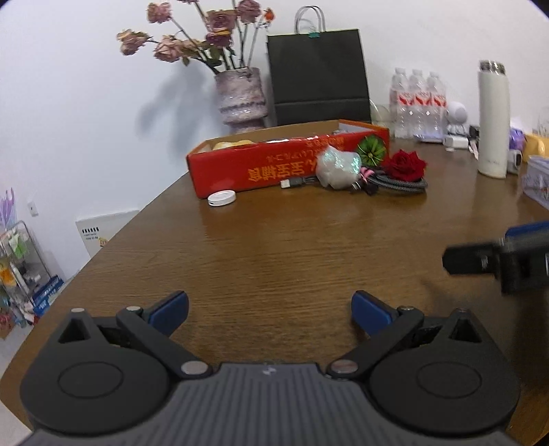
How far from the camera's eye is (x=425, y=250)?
19.3cm

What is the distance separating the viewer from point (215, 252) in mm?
245

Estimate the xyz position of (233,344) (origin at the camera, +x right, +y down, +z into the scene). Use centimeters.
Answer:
(-2.4, 7.1, 14.6)

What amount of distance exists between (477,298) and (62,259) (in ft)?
5.462

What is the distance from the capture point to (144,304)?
18.8 centimetres

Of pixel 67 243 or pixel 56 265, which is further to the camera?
pixel 56 265

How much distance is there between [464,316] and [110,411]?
0.379 ft

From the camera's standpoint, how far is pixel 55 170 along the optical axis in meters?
0.854

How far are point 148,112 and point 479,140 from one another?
0.929 metres

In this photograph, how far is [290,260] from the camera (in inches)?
8.50

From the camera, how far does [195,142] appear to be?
78.6 cm

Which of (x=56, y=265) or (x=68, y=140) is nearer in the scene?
(x=68, y=140)

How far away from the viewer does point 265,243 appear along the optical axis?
0.247m

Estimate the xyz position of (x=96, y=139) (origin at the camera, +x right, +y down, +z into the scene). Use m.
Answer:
(-0.684, -0.351, 0.789)

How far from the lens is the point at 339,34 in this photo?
1.661ft

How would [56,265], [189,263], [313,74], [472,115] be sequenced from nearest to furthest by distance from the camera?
[189,263] < [313,74] < [472,115] < [56,265]

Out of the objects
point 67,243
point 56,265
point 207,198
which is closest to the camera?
point 207,198

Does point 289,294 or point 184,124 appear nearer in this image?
point 289,294

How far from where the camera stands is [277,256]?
225 millimetres

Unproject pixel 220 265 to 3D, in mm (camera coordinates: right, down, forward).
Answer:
(-45, 32, 225)

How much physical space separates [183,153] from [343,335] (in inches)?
32.00

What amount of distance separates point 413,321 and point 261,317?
0.346 ft

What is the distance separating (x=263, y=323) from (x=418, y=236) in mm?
164
